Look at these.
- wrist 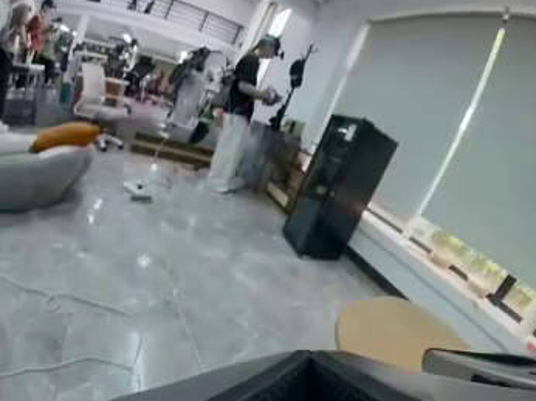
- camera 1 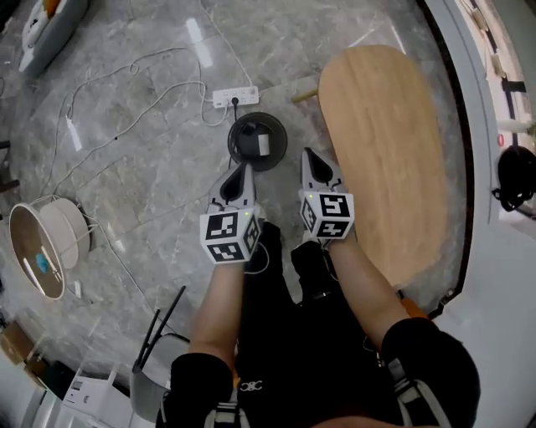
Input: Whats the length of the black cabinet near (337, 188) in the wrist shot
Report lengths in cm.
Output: 102cm.
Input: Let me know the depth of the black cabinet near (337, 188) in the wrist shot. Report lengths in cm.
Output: 151cm.
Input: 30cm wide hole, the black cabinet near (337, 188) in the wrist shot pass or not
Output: Nope.
